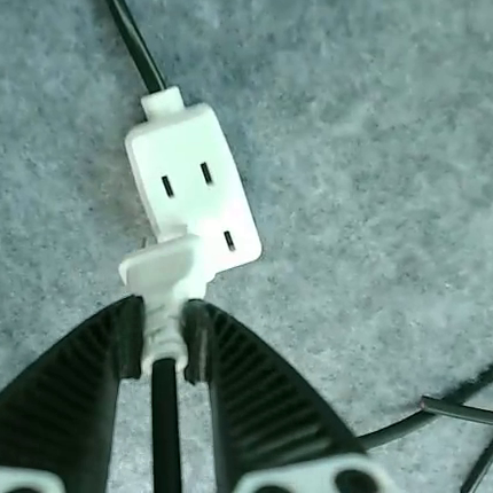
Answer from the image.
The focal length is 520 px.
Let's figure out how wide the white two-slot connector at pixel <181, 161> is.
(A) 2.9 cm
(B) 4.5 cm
(A) 2.9 cm
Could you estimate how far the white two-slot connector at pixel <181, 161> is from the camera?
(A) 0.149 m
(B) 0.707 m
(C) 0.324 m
(A) 0.149 m
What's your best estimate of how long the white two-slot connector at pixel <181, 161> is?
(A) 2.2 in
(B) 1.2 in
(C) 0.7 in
(A) 2.2 in
